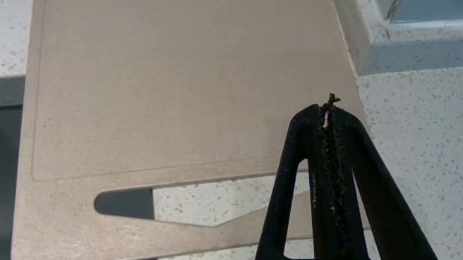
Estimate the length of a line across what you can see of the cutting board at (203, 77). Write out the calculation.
True span ≈ 24.5 cm
Edges: (26, 77), (353, 77)
Span in pixels = 353 - 26 = 327 px
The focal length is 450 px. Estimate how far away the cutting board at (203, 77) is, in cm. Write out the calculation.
Depth = focal length × true span / span in pixels = 450 × 24.5 / 327 = 33.7 cm
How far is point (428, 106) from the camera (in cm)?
37.5
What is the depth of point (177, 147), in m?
0.317
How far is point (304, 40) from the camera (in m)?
0.378
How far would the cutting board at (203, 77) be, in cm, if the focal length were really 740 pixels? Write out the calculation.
Depth = focal length × true span / span in pixels = 740 × 24.5 / 327 = 55.4 cm
